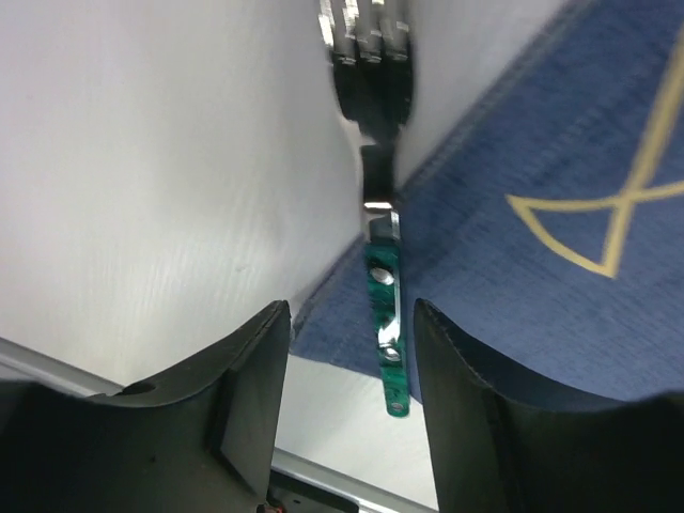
Increasing the gripper's distance from the blue cloth located at 596,326 requires a lateral move to the left.
Which way the fork located at 367,36 moves to reach the blue cloth located at 596,326, left or right in the image: right.
Vertical direction in the photo, the blue cloth located at 596,326 to the fork located at 367,36: up.
